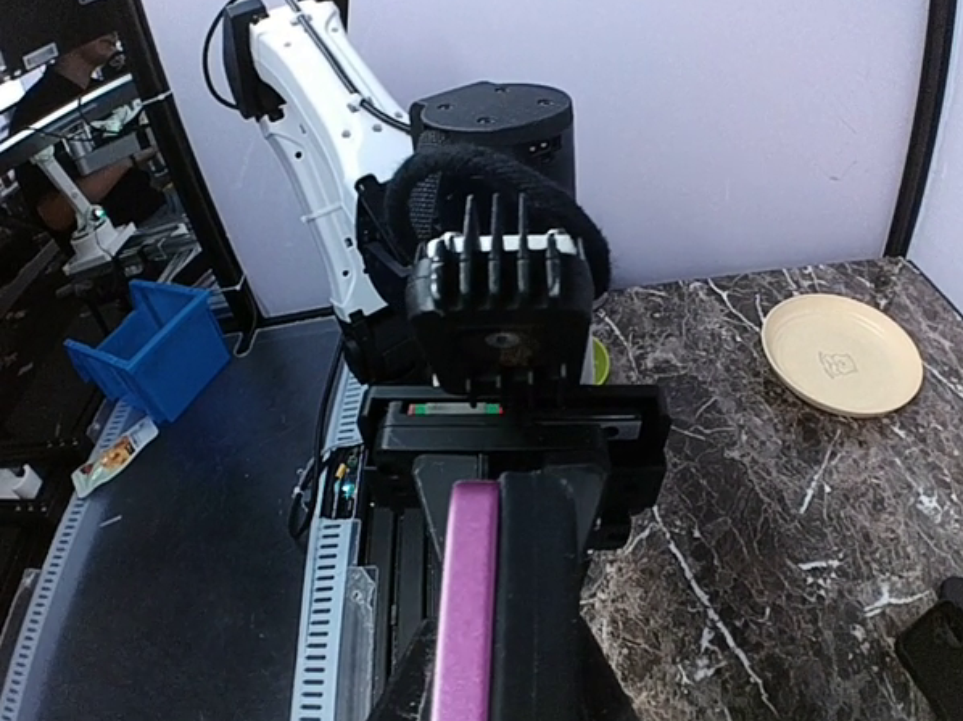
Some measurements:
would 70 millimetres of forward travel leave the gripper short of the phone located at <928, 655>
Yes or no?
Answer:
Yes.
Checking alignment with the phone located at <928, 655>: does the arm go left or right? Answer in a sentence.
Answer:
Relative to the gripper, the phone located at <928, 655> is on the right.
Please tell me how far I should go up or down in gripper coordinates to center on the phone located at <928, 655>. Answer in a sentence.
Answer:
The TCP, moving up or down in the gripper's own frame to center on the phone located at <928, 655>, needs to go 245 millimetres down.
